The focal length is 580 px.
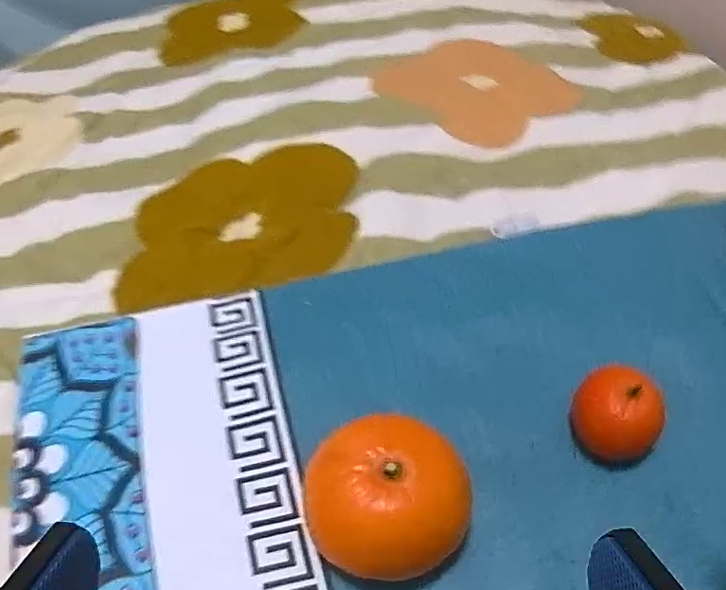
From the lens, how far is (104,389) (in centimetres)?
24.9

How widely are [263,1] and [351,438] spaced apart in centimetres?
101.6

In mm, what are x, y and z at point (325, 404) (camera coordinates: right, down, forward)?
(-16, 46, 242)

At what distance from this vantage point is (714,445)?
219 mm

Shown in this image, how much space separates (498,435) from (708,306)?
0.146 meters

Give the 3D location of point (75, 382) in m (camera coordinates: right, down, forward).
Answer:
(-0.138, 0.039, 0.253)

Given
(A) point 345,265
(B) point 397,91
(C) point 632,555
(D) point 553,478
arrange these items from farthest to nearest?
(B) point 397,91 → (A) point 345,265 → (D) point 553,478 → (C) point 632,555

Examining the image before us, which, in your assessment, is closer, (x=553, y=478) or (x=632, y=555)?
(x=632, y=555)

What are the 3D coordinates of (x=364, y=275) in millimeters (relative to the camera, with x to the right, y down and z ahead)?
(1, -10, 296)

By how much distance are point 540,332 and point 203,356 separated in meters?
0.157

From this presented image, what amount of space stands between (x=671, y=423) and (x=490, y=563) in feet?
0.345

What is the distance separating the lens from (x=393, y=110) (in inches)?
28.91

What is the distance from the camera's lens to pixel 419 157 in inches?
26.27

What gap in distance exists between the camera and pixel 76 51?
0.928 metres

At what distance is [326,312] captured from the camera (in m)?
0.279

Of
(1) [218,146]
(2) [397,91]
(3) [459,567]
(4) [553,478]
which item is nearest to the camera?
(3) [459,567]

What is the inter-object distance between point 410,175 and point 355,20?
17.39 inches

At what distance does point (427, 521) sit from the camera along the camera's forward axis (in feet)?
0.557

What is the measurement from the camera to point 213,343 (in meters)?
0.267

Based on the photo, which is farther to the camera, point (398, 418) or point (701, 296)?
point (701, 296)

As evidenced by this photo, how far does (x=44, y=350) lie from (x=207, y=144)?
19.56 inches

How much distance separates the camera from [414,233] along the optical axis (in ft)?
1.878

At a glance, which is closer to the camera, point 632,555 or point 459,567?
point 632,555
